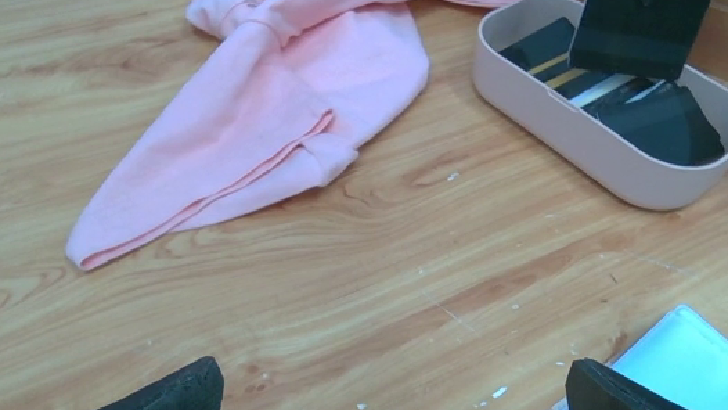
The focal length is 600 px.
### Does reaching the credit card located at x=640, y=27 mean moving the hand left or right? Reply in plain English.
To bring the tool in line with the credit card located at x=640, y=27, nudge it right.

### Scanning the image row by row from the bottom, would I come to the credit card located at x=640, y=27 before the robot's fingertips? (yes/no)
No.

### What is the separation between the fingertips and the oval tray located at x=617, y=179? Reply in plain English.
The distance from the fingertips to the oval tray located at x=617, y=179 is 27.4 cm.

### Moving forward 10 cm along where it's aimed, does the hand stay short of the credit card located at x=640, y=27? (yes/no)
yes

